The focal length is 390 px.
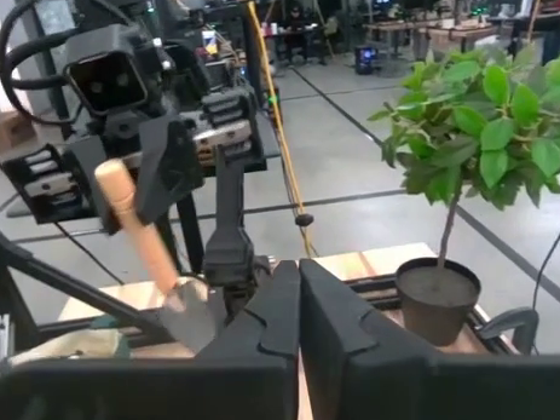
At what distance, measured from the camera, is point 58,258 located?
8.229 ft

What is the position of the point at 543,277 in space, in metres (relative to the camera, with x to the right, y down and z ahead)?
(1.319, 0.340, 2.021)

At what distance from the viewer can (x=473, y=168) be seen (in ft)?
1.42

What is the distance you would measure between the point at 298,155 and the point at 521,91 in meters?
3.51

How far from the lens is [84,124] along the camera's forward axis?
276 mm

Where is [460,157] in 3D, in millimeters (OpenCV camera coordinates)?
(180, -52, 402)

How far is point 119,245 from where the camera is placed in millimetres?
2605

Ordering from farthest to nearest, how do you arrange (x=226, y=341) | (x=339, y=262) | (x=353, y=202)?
1. (x=353, y=202)
2. (x=339, y=262)
3. (x=226, y=341)

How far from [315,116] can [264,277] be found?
4.60 meters

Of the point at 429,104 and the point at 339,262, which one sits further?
the point at 339,262

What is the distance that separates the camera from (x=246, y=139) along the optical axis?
0.985 feet

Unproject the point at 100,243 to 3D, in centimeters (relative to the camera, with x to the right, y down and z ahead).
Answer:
(-124.1, 23.4, 264.6)

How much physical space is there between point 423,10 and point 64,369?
20.826ft

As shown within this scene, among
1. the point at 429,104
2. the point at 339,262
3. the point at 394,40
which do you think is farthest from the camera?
the point at 394,40

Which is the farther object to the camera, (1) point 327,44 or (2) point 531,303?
(1) point 327,44

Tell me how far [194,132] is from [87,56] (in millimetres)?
84

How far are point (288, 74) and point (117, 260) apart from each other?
5.05m

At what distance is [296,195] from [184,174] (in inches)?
40.14

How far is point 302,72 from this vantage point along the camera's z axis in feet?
21.91

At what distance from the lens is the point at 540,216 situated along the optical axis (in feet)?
8.36

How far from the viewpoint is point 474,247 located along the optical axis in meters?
2.30

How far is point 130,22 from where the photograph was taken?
294 mm
